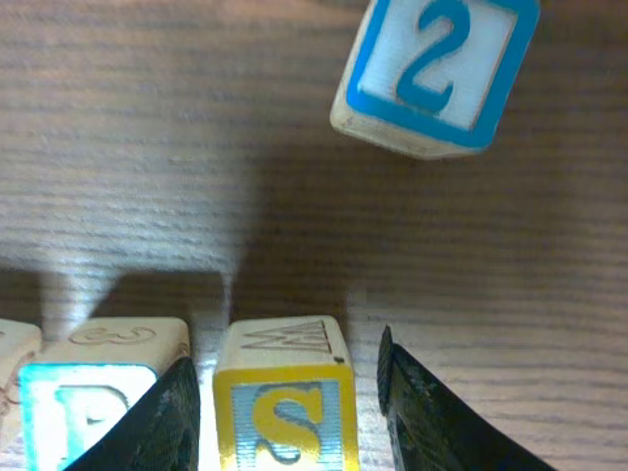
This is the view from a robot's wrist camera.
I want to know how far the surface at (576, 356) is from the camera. Maybe 4.9 inches.
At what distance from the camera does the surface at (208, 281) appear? The camera is 4.5 inches from the surface at (208, 281).
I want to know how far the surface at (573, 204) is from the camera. Roughly 4.6 inches from the viewpoint.
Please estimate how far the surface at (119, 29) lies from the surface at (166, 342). I get 3.1 inches.
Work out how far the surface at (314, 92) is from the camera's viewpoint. Depth: 4.3 inches.
